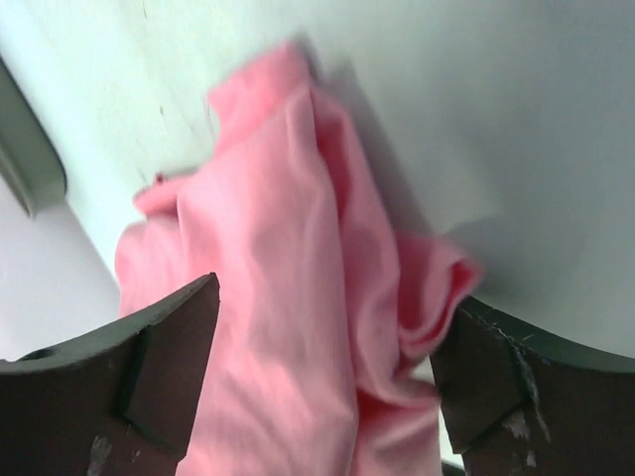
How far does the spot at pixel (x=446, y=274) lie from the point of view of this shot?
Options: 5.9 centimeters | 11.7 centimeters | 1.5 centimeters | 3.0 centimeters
11.7 centimeters
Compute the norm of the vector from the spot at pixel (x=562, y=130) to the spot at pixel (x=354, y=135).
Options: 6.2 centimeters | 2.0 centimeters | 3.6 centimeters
6.2 centimeters
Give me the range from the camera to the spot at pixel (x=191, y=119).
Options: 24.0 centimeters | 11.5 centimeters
24.0 centimeters
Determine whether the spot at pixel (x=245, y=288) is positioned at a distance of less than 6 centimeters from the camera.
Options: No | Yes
No
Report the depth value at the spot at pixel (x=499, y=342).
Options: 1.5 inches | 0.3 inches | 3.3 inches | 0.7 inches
3.3 inches
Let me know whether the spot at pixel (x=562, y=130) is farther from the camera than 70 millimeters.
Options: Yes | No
Yes
